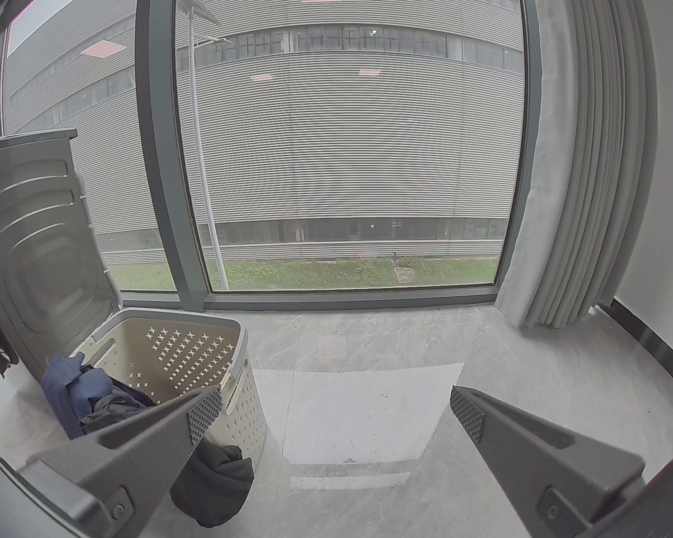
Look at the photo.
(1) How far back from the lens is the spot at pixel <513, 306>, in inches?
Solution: 35.7in
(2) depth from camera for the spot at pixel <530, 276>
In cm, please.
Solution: 81.3cm
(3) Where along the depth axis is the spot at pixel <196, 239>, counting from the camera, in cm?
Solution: 100.5cm
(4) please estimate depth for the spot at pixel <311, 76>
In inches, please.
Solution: 29.8in
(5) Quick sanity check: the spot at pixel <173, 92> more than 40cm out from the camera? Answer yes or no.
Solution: yes
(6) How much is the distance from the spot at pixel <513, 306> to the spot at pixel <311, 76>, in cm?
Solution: 118.5cm
